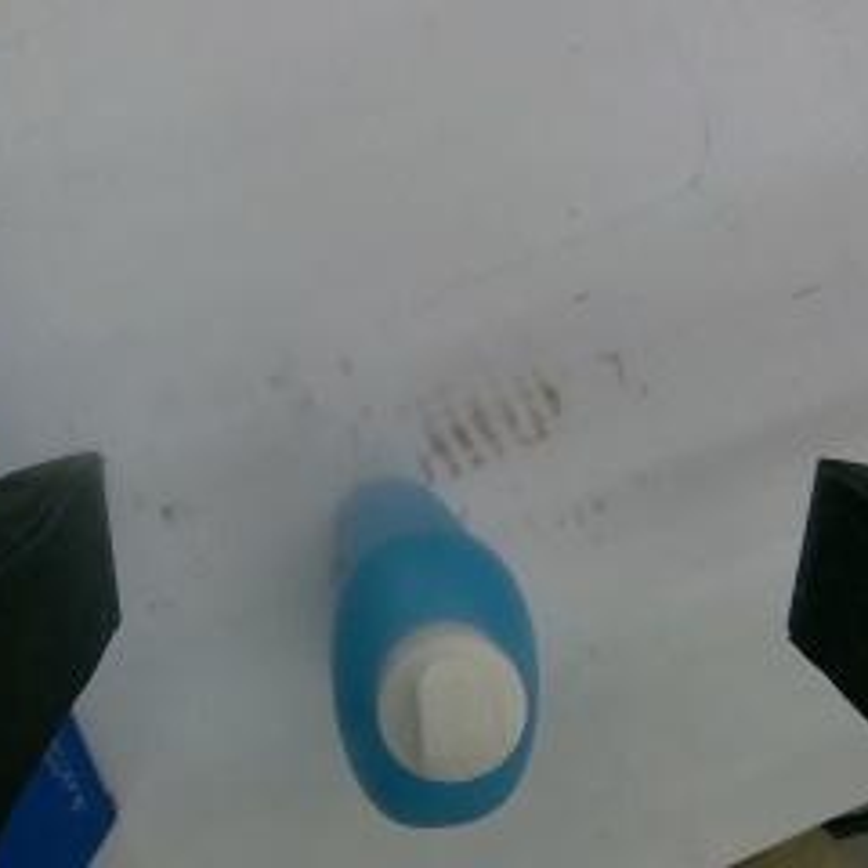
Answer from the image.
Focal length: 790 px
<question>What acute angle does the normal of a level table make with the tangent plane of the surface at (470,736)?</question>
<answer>82°</answer>
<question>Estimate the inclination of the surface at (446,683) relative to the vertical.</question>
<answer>75°</answer>
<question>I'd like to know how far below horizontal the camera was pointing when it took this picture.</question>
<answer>83°</answer>
